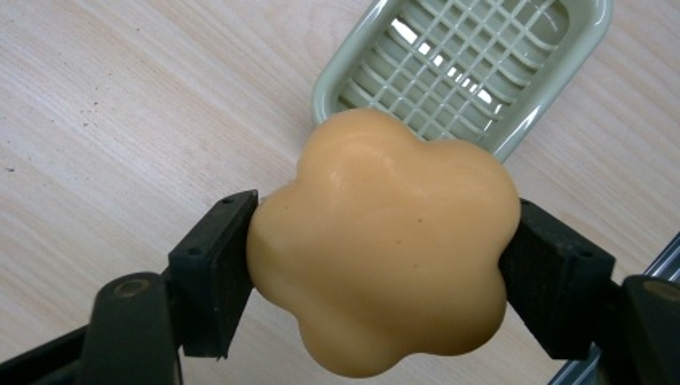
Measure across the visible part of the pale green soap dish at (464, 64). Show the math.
Actual size ≈ 10.8 cm
Opposite edges: (318, 80), (568, 80)
Size in the image = 568 - 318 = 250 px
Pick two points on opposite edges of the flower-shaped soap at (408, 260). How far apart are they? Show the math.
Actual size ≈ 6.1 cm
Opposite edges: (258, 207), (504, 294)
Size in the image = √((504 - 258)² + (294 - 207)²) = 261 px
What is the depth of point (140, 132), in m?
0.180
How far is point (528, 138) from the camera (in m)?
0.184
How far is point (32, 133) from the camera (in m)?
0.180
